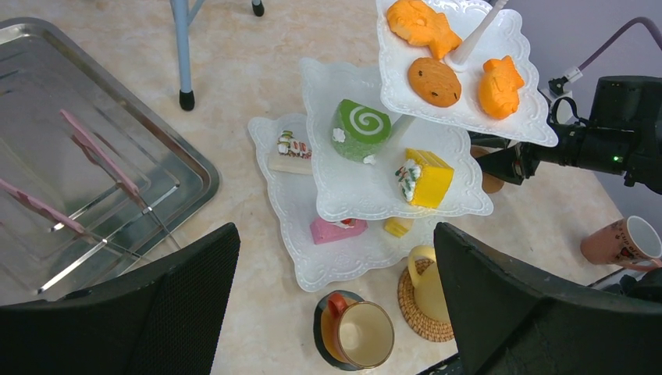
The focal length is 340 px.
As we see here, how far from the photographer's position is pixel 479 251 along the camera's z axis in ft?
0.357

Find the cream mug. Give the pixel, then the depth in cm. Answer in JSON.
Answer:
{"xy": [428, 285], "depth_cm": 39.2}

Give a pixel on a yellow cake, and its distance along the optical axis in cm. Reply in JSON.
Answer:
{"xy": [428, 178], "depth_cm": 31.9}

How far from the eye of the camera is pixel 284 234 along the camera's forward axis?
0.409m

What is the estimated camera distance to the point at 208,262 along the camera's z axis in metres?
0.112

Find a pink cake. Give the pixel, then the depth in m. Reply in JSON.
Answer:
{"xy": [336, 229], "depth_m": 0.417}

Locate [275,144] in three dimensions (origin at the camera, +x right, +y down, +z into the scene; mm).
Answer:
(-82, -57, 454)

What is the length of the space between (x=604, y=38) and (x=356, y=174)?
0.723 meters

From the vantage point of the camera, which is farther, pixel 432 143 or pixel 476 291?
pixel 432 143

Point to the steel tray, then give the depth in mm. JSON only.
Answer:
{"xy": [179, 168], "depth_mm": 421}

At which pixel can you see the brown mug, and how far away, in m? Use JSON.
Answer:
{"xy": [360, 332], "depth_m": 0.356}

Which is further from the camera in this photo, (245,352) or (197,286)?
(245,352)

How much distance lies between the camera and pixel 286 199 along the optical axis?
1.439ft

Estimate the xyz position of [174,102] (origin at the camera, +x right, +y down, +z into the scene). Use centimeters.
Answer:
(-22.3, -11.7, 46.1)

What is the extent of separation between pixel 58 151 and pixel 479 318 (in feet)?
1.538

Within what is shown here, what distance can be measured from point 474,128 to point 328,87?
0.183 m

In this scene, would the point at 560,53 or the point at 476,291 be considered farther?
the point at 560,53

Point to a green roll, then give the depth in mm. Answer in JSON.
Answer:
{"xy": [360, 129], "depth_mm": 328}

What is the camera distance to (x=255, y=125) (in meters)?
0.457

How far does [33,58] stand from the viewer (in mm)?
422

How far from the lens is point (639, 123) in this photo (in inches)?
15.03

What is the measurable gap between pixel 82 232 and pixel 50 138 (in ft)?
0.417

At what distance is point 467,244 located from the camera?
0.116 metres
